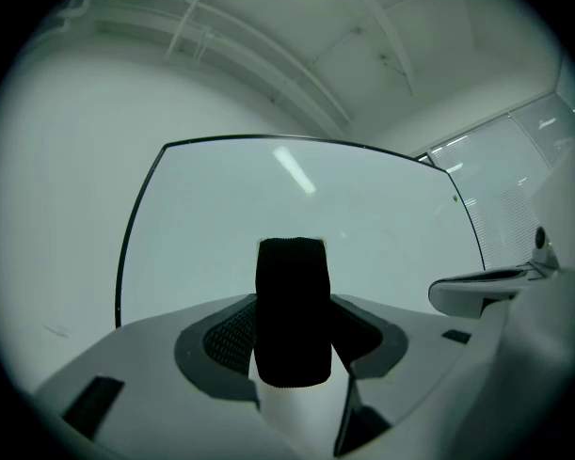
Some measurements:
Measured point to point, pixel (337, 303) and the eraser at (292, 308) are 0.029 m apart.
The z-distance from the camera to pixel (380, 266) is 0.249 m.
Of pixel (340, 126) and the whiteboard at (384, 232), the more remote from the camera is pixel (340, 126).
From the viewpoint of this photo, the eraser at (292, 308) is 0.087 m away.
